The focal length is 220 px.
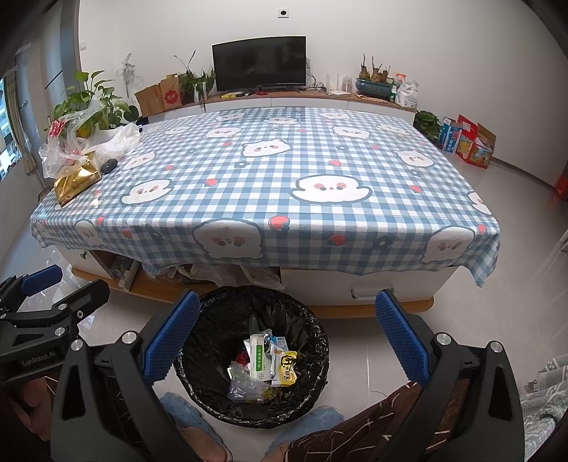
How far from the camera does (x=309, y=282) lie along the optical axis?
42.9 cm

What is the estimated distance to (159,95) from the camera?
4.219ft

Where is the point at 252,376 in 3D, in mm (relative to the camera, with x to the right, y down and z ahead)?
(-81, 320, 403)

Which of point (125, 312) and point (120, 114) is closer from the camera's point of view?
point (125, 312)

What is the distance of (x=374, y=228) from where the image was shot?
27.2 cm

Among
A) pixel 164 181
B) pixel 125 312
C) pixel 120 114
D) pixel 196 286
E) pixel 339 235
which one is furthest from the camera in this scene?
pixel 120 114

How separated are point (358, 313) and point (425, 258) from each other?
0.806ft

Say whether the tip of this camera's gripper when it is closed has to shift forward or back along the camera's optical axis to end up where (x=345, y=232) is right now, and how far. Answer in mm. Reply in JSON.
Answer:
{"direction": "forward", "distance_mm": 147}

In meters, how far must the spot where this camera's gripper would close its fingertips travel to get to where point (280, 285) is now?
0.318

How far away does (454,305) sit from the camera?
2.047ft

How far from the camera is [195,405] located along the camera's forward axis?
1.418 feet

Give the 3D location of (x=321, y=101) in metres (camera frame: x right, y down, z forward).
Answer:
(0.229, -0.951, 1.387)

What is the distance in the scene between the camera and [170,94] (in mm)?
1316

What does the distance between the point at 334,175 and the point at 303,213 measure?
113 mm

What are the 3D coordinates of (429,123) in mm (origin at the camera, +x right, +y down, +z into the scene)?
(1189, -914, 1416)

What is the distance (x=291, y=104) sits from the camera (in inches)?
56.01

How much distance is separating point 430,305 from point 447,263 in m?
0.243

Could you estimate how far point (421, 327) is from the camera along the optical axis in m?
0.072

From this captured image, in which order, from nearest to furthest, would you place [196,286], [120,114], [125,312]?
[196,286]
[125,312]
[120,114]

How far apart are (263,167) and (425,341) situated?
36.6 cm

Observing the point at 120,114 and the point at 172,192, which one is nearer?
the point at 172,192

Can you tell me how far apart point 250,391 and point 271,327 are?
177 millimetres

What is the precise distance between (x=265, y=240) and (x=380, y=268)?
0.184 metres

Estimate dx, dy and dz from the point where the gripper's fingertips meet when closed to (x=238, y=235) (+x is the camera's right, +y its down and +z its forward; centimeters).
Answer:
(-7.0, -3.1, 16.1)

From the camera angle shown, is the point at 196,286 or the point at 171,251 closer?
the point at 171,251

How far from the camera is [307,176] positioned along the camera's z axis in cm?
35.5

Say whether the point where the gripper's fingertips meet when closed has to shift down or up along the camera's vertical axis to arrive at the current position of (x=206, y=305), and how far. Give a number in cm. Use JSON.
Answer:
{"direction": "down", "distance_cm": 11.2}
